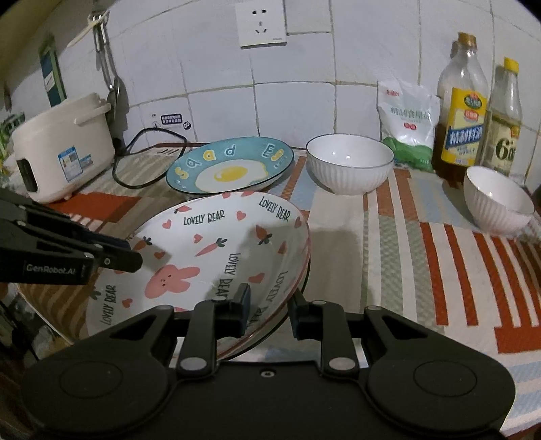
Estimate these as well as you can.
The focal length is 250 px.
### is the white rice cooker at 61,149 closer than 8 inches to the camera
No.

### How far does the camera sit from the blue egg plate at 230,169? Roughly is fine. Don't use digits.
Sixteen inches.

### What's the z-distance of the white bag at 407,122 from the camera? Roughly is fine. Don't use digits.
Thirteen inches.

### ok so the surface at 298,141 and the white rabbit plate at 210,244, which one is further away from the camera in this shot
The surface at 298,141.

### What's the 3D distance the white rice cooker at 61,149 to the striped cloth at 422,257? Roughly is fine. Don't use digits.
Twenty-five inches.

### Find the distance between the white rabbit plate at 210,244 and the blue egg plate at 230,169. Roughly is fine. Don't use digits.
Eight inches.

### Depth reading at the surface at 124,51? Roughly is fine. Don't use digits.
Sixteen inches.

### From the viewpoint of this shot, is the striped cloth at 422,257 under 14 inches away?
Yes.

